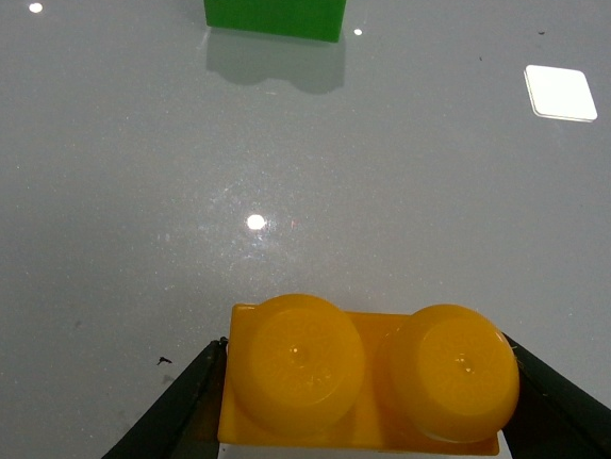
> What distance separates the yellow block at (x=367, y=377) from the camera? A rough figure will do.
~9 cm
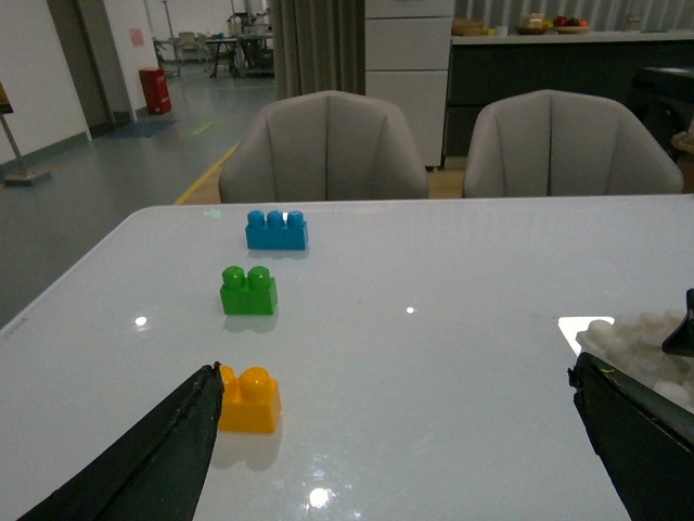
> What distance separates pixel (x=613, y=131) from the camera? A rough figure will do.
~97 cm
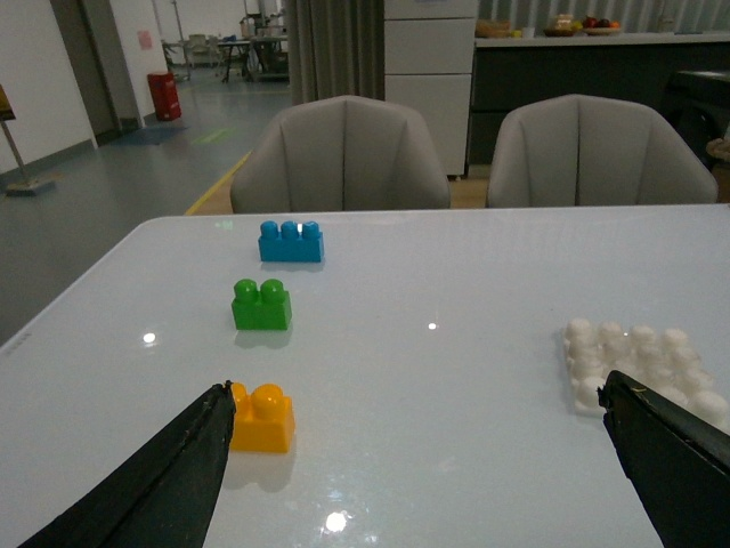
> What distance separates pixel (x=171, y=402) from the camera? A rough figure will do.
~46 cm
